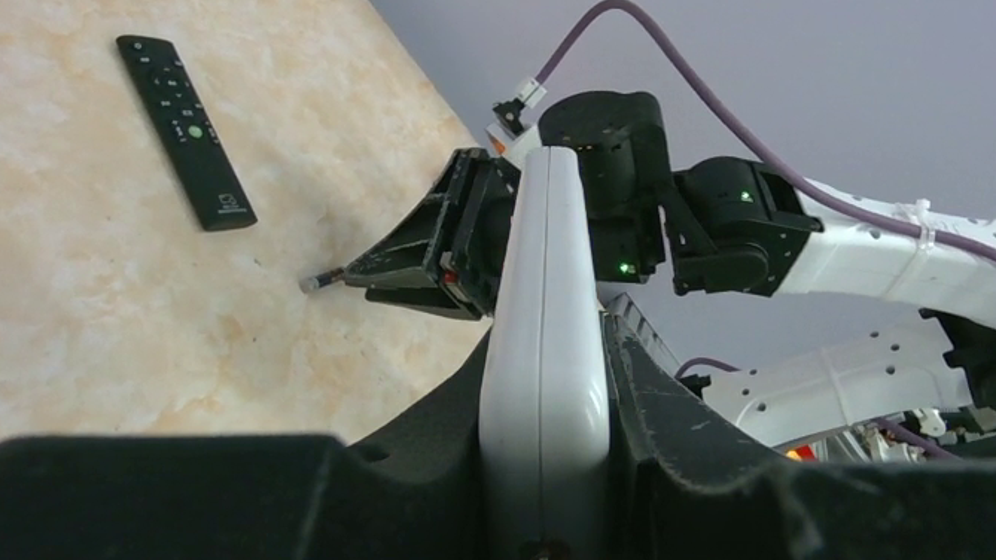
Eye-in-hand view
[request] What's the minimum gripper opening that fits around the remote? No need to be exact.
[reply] 4cm
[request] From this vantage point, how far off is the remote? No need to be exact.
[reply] 45cm
